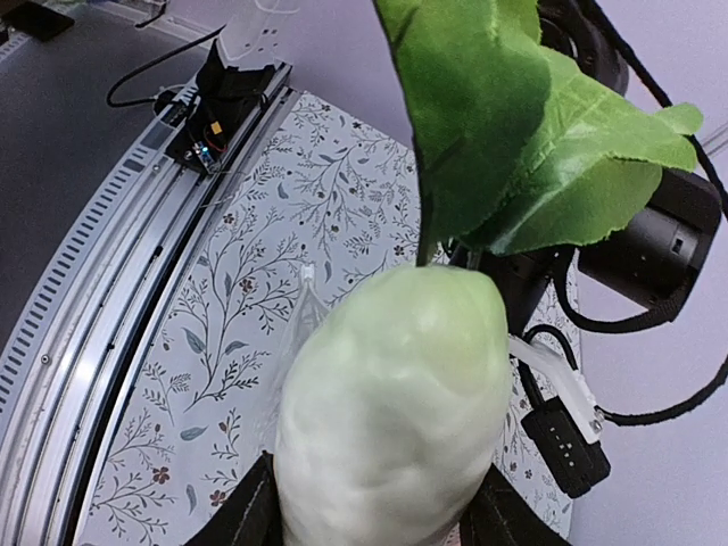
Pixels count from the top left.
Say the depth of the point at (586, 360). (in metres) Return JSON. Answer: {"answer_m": 0.685}
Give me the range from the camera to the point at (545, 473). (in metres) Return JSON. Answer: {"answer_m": 0.535}
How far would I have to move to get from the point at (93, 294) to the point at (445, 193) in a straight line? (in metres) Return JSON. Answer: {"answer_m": 0.422}
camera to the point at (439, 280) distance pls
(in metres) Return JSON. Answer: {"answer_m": 0.070}
